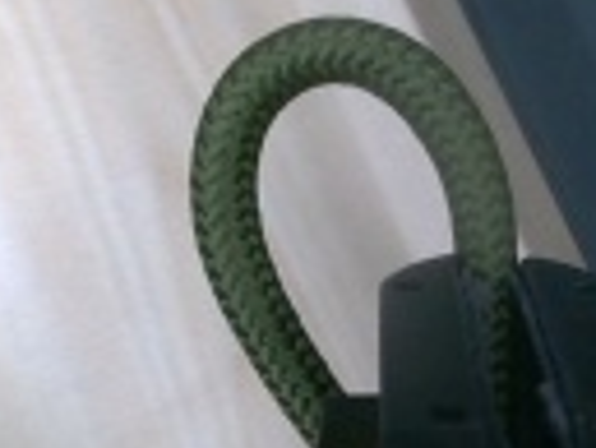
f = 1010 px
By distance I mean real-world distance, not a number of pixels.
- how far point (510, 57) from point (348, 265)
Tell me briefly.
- Looks like 4.9 cm.
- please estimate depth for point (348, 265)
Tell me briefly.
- Roughly 19.1 cm from the viewpoint.
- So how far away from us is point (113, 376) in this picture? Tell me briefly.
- About 20.1 cm.
